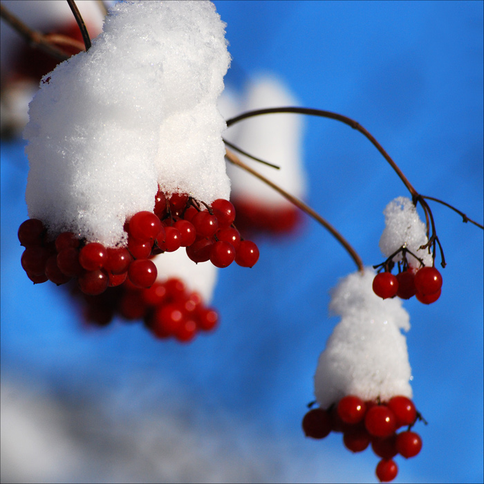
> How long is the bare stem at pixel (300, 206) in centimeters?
5.6 centimeters, roughly.
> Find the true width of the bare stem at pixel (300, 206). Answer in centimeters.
Looks like 0.2 centimeters.
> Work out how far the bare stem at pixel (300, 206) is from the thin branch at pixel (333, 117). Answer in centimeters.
roughly 3.3 centimeters
